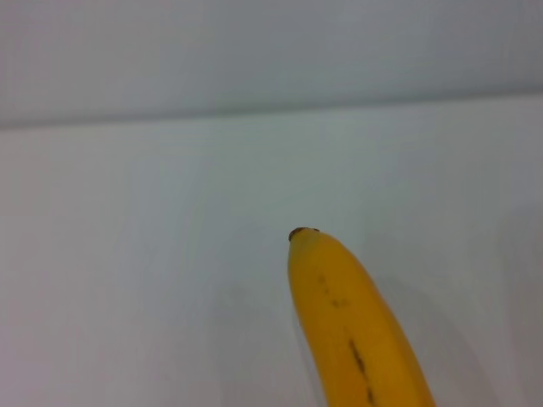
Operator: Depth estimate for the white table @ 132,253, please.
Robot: 34.9 cm
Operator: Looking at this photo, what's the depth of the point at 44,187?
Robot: 41.3 cm
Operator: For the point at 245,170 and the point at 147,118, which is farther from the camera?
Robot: the point at 147,118
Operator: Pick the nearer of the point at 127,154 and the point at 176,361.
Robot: the point at 176,361
